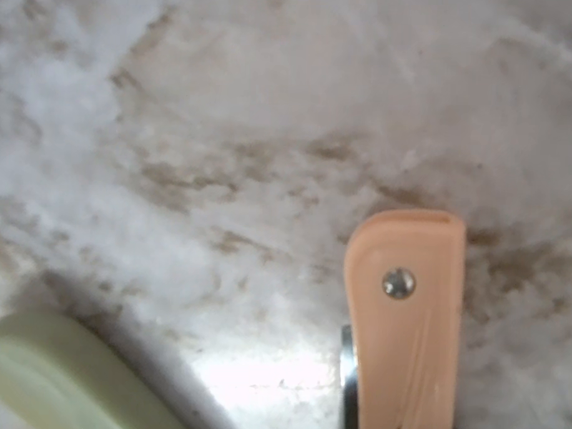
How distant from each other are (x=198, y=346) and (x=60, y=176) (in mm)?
42

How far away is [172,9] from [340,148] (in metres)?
0.036

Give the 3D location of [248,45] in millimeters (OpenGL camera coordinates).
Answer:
(-5, 27, -78)

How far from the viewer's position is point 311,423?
98 mm

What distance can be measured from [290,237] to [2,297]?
2.63 inches

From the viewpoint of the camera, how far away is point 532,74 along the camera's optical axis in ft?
0.208

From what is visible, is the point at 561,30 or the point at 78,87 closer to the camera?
the point at 561,30

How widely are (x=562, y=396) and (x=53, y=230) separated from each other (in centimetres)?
11.1

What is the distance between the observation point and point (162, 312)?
100mm

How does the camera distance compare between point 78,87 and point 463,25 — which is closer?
point 463,25

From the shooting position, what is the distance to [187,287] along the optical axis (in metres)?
0.097

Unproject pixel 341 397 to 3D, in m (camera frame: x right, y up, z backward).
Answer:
(0.013, -0.038, -0.093)

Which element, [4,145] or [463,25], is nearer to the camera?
[463,25]

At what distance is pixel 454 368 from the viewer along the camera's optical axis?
75mm

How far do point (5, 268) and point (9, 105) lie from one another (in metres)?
0.033

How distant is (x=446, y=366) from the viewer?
75 mm

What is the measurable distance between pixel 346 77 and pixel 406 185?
0.069 ft

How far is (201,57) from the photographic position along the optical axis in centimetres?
8.2

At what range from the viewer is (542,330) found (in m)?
0.074

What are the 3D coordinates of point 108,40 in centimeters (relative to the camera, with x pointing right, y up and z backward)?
(-2.9, 2.9, -8.6)

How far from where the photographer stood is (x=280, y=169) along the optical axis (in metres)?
0.083
